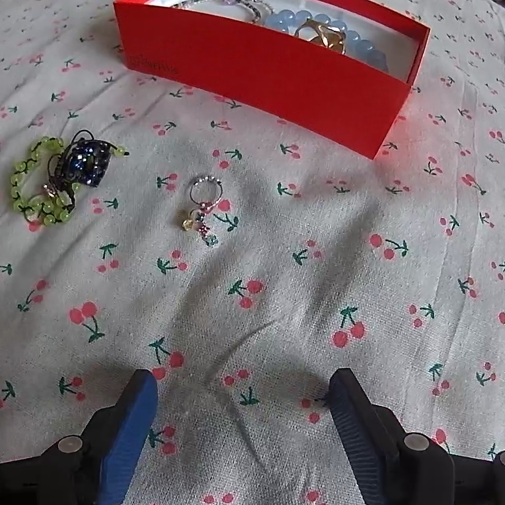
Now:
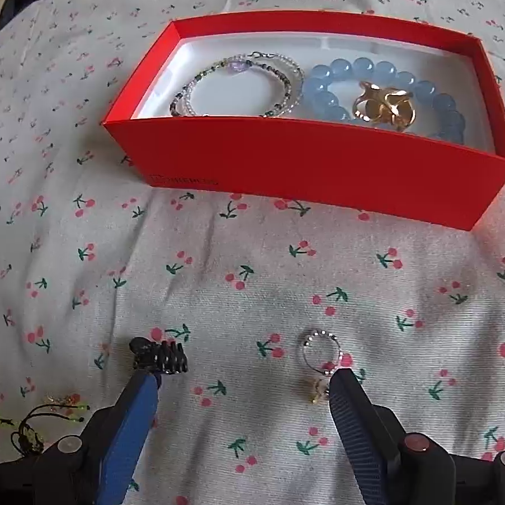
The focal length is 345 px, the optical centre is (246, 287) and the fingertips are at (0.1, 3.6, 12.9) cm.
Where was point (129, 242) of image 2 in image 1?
[93, 95]
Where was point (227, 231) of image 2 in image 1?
[170, 103]
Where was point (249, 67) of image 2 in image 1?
[237, 3]
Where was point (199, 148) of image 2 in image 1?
[173, 36]
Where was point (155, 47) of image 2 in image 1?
out of view
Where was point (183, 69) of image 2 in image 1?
out of view
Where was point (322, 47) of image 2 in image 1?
[298, 5]
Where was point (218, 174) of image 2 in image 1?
[182, 63]
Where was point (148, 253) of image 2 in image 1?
[104, 104]
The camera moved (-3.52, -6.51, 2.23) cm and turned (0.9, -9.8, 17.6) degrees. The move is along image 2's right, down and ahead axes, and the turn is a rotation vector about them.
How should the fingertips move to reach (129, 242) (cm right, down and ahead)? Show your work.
Same point in image 1: (93, 95)
Lens distortion: too large to triangulate
Depth ≈ 17.6 cm
Right of the camera ≈ -6.2 cm
Down from the camera ≈ -2.4 cm
From the fingertips = (right, down, depth) − fingertips = (-6.2, -2.4, 17.6) − (0.1, 3.6, 12.9) = (-6.3, -6.0, 4.7) cm
If I closed now, would that point be between the fingertips? no
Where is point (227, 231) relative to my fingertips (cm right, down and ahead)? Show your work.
Same point in image 1: (170, 103)
Lens distortion: too large to triangulate
Depth ≈ 16.7 cm
Right of the camera = (x − centre x) × depth ÷ focal length = (227 − 246) × 16.7 ÷ 345 = -0.9 cm
Down from the camera = (y − centre y) × depth ÷ focal length = (231 − 287) × 16.7 ÷ 345 = -2.7 cm
From the fingertips = (right, down, depth) − fingertips = (-0.9, -2.7, 16.7) − (0.1, 3.6, 12.9) = (-1.0, -6.3, 3.8) cm
If I closed now, would that point be between the fingertips? no
